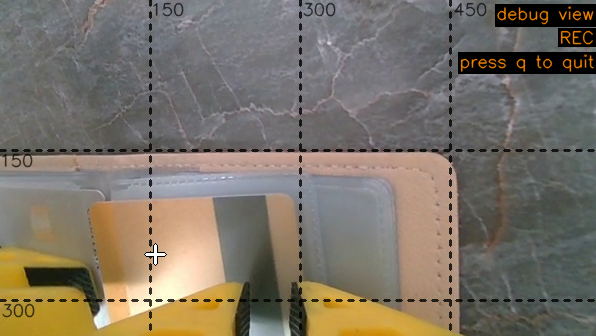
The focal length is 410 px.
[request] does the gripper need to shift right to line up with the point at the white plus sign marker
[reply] nope
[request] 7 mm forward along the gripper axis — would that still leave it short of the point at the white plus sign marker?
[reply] yep
